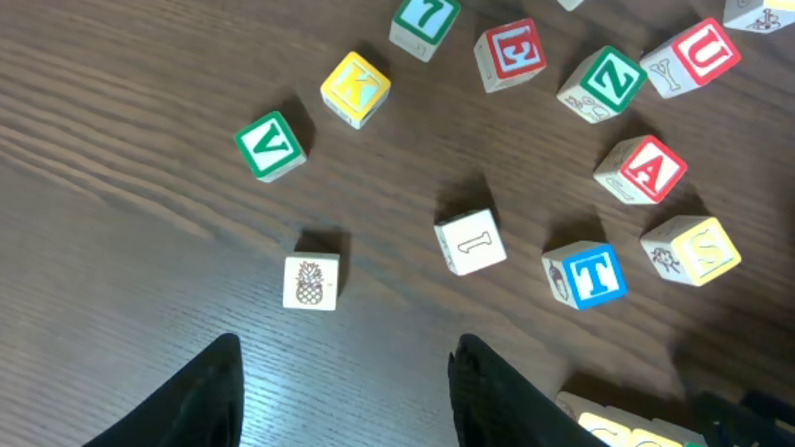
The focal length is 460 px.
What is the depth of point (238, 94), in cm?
29.8
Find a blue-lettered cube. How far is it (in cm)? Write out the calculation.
Pixel: (582, 264)
Edge pixels: (551, 285), (617, 263)
Span in pixels = √((617 - 551)² + (285 - 263)²) = 70 px
Physical span ≈ 3.8 cm
Depth = focal length × physical span / span in pixels = 460 × 3.8 / 70 = 25.0 cm
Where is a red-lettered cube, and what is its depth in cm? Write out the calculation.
Pixel: (508, 47)
Edge pixels: (479, 64), (541, 45)
Span in pixels = √((541 - 479)² + (64 - 45)²) = 65 px
Physical span ≈ 3.6 cm
Depth = focal length × physical span / span in pixels = 460 × 3.6 / 65 = 25.5 cm
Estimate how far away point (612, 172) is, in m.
0.268
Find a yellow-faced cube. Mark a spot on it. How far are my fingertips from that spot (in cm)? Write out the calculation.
Where the fingertips would meet: pixel (337, 362), depth ≈ 9.5 cm
Yellow-faced cube: pixel (357, 86), depth ≈ 26.5 cm
Forward = object depth - fingertip depth = 26.5 - 9.5 = 17.0 cm
Right of the fingertips ≈ 1.0 cm
Down from the fingertips ≈ -9.8 cm
Total distance = √(forward² + right² + down²) = √(17.0² + 1.0² + (-9.8)²) = 19.6 cm
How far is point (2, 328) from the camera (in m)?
0.298
